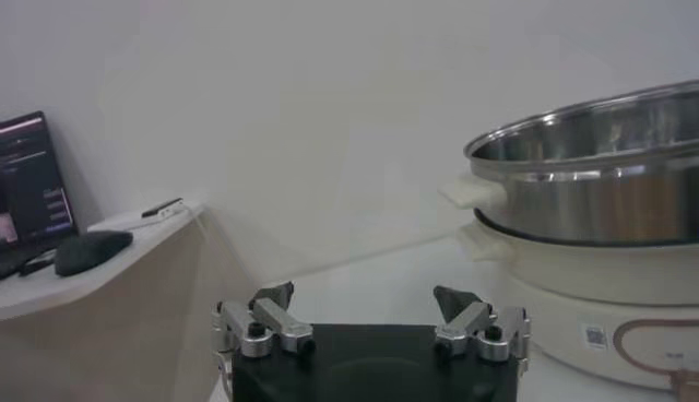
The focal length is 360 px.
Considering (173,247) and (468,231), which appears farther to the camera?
(173,247)

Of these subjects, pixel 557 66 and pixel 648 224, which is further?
pixel 557 66

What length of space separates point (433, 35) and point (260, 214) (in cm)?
46.8

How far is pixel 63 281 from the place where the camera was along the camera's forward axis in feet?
1.41

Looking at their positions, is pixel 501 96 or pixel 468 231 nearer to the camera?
pixel 468 231

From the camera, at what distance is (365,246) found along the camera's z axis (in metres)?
0.74

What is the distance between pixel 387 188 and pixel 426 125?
0.14 m

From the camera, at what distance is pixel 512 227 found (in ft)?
1.14

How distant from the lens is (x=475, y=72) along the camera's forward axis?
0.65 meters

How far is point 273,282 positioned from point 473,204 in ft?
1.74

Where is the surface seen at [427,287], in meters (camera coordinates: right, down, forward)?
(0.122, 0.137, 0.575)

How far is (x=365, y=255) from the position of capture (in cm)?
74.0

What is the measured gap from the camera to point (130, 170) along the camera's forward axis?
708 mm

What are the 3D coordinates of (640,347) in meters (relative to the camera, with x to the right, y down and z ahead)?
(0.248, 0.124, 0.305)

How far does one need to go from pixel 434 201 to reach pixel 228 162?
0.41 m

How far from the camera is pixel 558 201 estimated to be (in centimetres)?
29.6

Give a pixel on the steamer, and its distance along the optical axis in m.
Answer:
[595, 176], 0.270 m

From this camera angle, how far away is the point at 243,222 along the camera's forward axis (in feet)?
2.39
